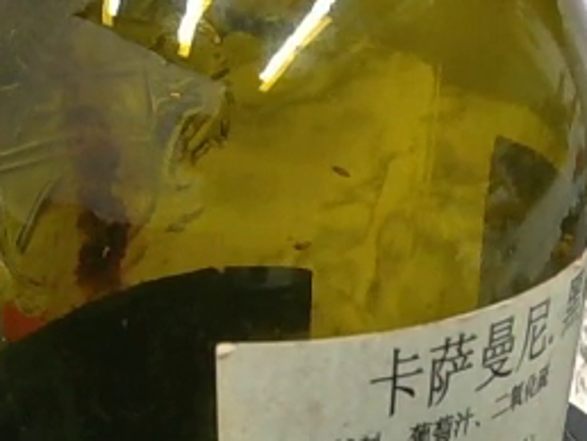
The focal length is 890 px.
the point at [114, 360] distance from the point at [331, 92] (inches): 1
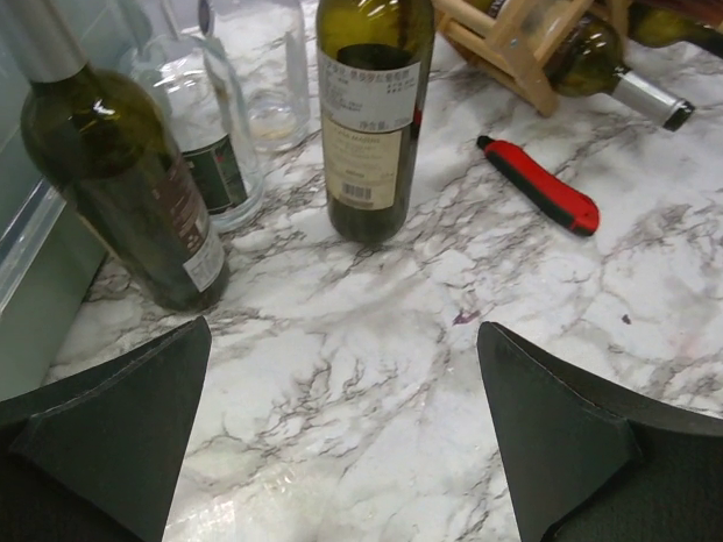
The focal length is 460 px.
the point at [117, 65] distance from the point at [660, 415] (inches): 18
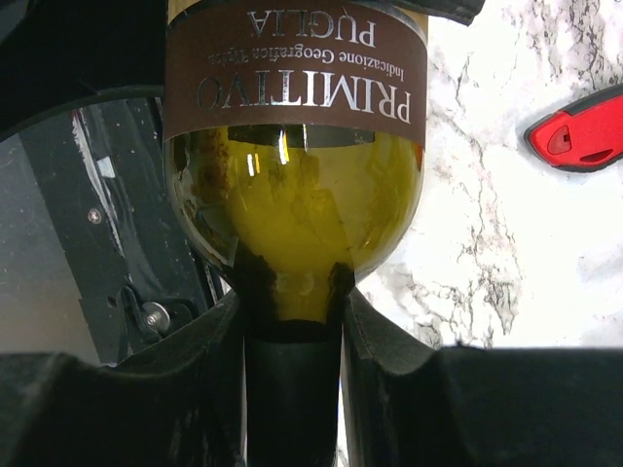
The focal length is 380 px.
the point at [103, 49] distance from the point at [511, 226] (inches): 9
